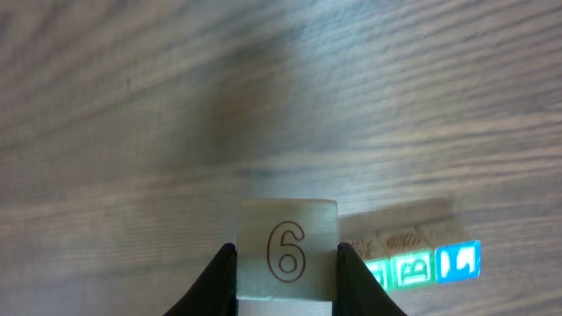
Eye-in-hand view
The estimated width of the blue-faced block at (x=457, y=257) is 0.03 metres.
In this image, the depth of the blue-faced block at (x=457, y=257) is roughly 0.19 metres.
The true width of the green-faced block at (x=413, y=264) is 0.03 metres.
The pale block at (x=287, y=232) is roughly 0.03 metres across.
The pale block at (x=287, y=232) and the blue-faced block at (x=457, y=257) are 0.17 metres apart.
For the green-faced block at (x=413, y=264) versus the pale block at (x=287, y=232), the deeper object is the green-faced block.
